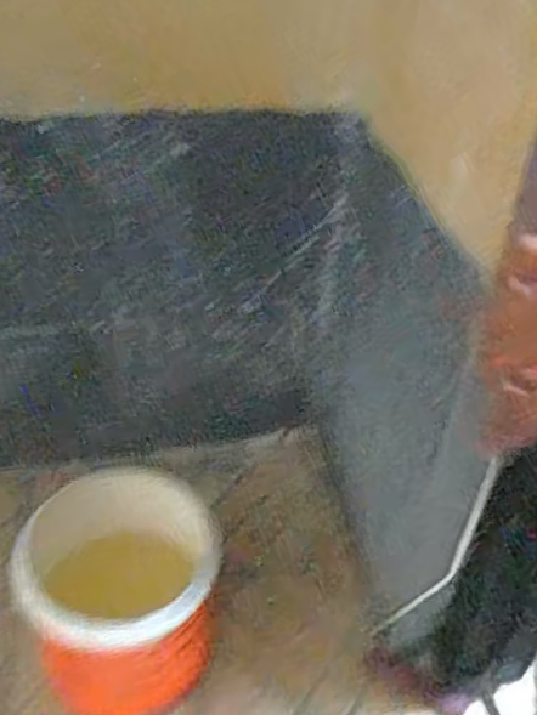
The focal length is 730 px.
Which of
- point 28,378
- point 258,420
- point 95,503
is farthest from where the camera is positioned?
point 258,420

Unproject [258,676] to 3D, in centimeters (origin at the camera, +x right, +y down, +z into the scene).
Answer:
(-1.2, 35.5, 81.9)

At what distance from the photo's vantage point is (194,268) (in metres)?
0.912

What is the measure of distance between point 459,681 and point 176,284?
0.558 metres

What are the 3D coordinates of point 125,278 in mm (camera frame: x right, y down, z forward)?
(-176, -98, 891)

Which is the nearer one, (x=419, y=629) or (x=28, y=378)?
(x=419, y=629)

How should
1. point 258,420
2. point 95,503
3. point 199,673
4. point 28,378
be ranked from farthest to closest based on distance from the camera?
point 258,420 > point 28,378 > point 199,673 > point 95,503

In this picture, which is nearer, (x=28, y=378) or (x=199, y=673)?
(x=199, y=673)

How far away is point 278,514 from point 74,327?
0.359m

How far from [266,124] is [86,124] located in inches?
7.53

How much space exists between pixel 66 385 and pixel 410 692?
21.92 inches

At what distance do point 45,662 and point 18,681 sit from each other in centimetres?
3.5

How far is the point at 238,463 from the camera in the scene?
109.1 centimetres

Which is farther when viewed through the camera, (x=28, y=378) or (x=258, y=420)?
(x=258, y=420)

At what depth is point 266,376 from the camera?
40.71 inches

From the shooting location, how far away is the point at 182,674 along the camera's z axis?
81.1cm

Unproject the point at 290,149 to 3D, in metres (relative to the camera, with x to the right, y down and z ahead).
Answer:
(0.025, -0.233, 0.815)

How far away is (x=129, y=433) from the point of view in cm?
102.8

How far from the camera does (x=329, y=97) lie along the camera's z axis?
75.0 cm

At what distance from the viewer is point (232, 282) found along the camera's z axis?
3.058ft

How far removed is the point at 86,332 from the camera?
3.032 feet

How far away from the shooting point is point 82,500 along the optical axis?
0.731 metres

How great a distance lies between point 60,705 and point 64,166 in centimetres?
58.1
